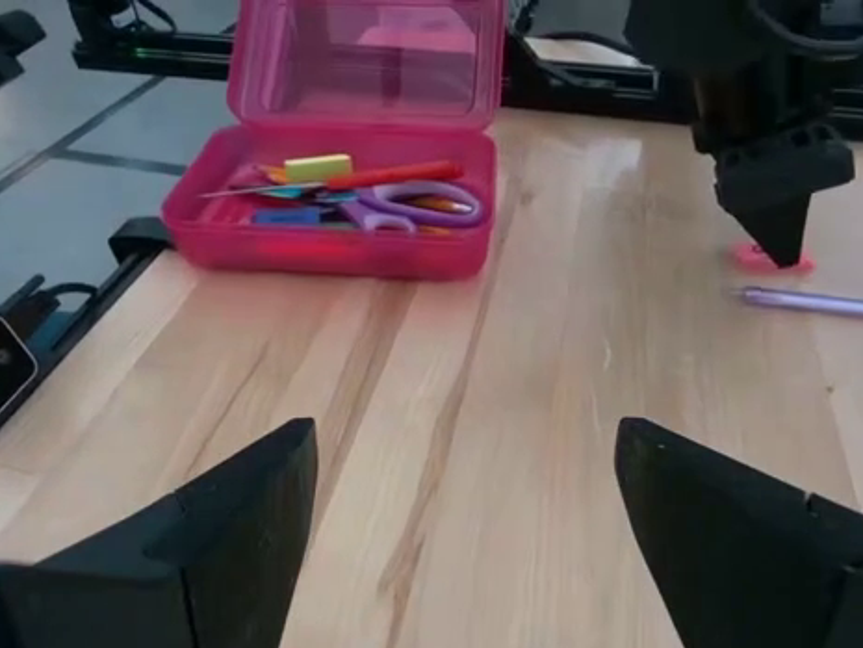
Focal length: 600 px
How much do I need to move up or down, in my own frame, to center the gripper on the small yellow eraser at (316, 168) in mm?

17 mm up

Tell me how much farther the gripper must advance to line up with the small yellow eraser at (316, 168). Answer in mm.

about 363 mm

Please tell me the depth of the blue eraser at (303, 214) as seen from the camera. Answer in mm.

about 414 mm

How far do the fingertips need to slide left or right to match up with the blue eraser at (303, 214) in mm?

82 mm to the left

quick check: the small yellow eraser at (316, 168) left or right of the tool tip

left

